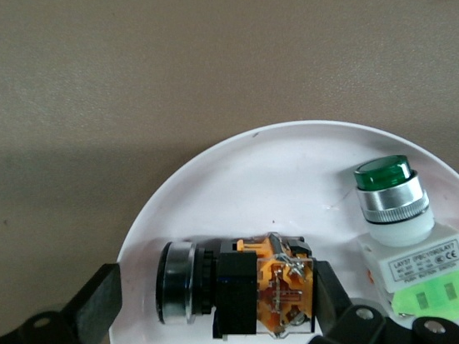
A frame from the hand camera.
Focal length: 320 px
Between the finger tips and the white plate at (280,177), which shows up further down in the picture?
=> the finger tips
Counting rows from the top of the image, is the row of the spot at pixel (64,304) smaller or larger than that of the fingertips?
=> larger
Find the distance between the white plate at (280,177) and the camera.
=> approximately 156 mm
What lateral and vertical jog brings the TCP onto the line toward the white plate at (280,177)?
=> 30 mm right, then 48 mm up
